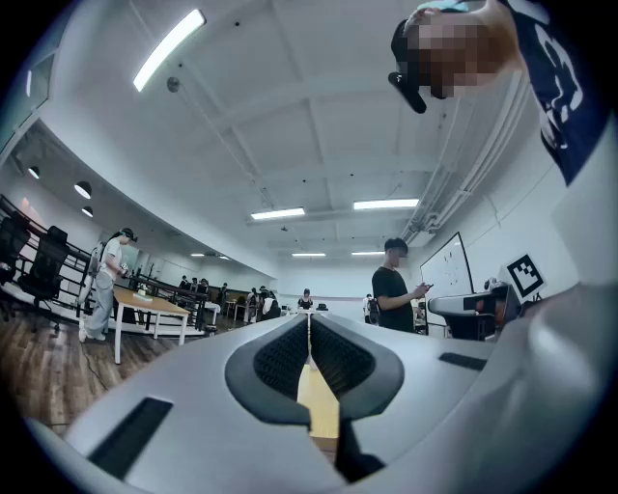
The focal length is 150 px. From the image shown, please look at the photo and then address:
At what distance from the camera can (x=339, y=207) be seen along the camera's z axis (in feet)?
13.67

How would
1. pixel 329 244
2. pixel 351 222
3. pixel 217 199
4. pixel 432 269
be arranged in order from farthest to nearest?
1. pixel 329 244
2. pixel 351 222
3. pixel 217 199
4. pixel 432 269

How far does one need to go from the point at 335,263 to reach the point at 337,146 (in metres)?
4.82

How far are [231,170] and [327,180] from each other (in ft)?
7.82

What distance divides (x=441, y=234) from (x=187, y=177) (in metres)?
6.73

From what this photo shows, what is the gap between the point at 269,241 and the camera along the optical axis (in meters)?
6.27

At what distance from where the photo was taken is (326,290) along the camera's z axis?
6066mm

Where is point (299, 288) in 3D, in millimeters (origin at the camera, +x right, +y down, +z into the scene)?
(-371, 1942, 6323)

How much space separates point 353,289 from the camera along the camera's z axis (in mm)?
5905

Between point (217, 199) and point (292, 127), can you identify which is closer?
point (292, 127)

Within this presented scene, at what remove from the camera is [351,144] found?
2.48 meters

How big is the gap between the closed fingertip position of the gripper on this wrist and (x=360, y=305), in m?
6.50

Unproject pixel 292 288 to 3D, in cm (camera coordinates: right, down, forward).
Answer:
(-72.1, 200.5, 636.5)

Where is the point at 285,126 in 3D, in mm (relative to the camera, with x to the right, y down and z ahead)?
(-423, -2189, 2264)

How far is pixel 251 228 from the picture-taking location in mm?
5265

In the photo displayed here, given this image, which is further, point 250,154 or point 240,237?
point 240,237

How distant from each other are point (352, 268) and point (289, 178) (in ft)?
15.11

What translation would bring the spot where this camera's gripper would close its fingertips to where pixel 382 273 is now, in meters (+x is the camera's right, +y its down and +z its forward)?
(0.669, 0.211, 1.117)

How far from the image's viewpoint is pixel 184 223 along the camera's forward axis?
273.4 cm

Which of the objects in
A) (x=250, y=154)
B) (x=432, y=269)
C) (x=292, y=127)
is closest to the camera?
(x=432, y=269)

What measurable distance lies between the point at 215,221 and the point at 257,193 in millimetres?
1406

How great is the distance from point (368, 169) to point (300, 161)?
1.50 meters

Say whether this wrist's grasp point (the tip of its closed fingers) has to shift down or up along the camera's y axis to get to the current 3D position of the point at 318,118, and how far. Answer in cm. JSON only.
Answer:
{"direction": "up", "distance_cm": 228.1}

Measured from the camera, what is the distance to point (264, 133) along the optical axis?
7.825 ft

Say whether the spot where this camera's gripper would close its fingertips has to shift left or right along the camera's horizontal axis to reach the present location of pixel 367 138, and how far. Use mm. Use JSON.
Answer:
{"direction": "right", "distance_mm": 1125}

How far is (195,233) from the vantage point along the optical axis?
119.17 inches

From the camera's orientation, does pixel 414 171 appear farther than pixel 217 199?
No
